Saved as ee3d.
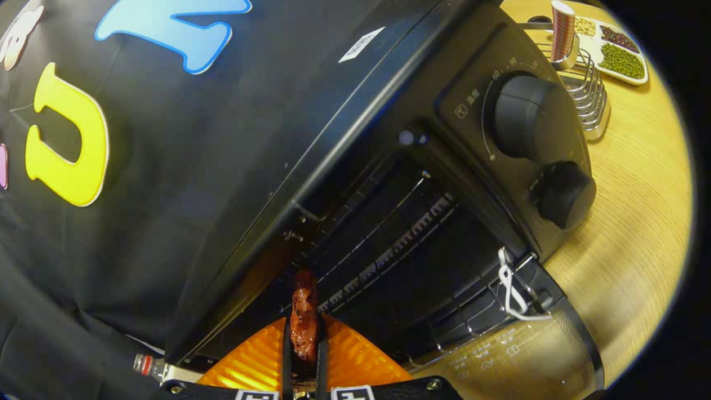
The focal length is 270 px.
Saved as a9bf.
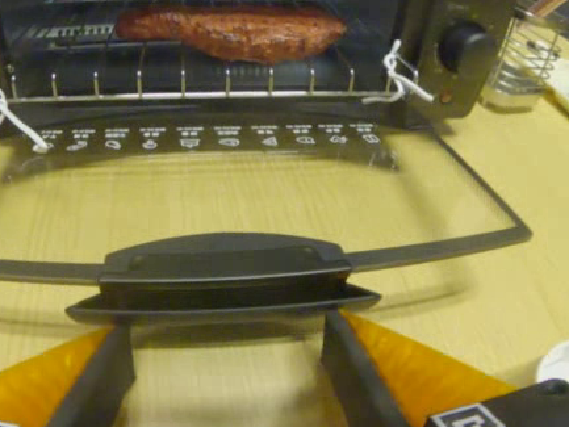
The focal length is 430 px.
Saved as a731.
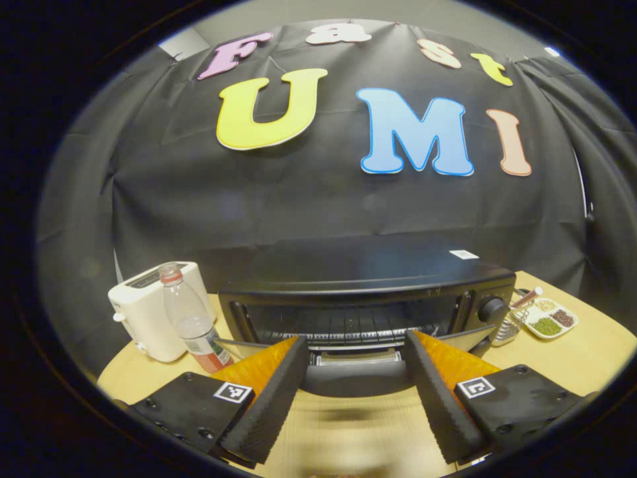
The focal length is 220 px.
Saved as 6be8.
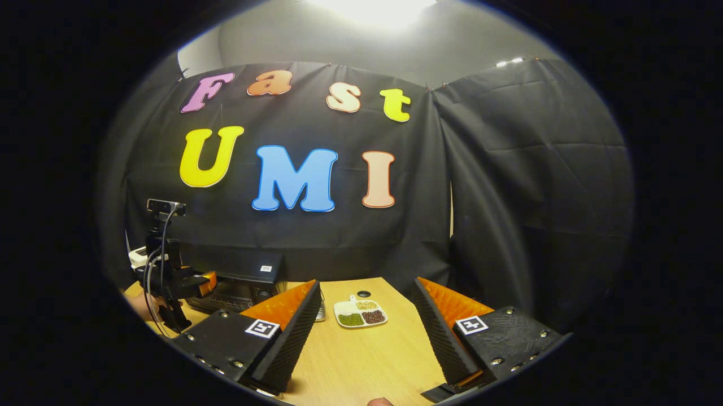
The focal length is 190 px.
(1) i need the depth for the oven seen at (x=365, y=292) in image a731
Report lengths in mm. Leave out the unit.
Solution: 196
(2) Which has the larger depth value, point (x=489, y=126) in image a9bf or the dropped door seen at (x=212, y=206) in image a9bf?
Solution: point (x=489, y=126) in image a9bf
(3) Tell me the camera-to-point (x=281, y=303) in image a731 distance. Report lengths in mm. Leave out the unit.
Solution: 209
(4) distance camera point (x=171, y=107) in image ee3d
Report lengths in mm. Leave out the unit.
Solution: 325
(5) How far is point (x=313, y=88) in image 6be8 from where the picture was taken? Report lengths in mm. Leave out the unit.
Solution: 710
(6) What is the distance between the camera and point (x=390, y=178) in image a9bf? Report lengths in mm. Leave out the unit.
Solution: 270
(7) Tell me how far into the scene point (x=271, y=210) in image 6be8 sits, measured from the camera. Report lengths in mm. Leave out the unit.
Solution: 656
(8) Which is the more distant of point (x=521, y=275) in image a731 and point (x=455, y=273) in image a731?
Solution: point (x=521, y=275) in image a731
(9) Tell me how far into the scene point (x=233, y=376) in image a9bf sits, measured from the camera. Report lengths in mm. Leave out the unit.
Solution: 167
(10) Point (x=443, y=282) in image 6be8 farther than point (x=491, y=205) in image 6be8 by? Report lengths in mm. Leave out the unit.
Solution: 121
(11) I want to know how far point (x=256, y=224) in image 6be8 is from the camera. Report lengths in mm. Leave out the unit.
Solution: 633
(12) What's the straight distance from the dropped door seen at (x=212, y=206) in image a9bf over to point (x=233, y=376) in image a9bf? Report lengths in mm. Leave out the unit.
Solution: 111
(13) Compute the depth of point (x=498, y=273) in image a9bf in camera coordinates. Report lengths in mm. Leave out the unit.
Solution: 224
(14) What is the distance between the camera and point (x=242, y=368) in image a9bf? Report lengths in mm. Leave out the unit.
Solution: 171
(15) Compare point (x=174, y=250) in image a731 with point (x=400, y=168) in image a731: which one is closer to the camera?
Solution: point (x=400, y=168) in image a731
